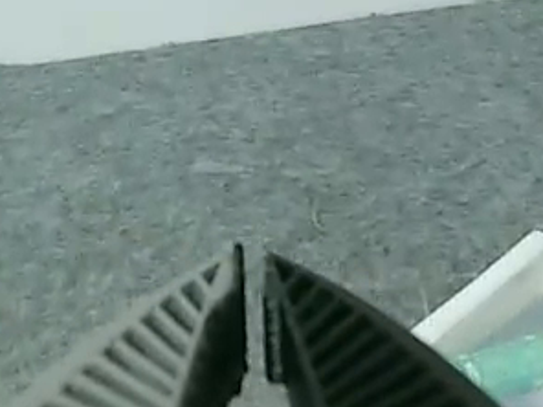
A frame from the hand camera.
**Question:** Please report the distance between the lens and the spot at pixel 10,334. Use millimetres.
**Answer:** 360

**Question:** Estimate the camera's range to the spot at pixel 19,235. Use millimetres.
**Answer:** 402

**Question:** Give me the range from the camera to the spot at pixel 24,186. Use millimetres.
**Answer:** 426

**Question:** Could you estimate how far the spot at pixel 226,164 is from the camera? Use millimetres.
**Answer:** 417

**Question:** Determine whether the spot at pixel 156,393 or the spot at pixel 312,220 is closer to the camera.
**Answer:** spot at pixel 156,393

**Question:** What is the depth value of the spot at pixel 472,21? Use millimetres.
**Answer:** 481

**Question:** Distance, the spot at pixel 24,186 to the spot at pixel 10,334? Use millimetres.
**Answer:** 93

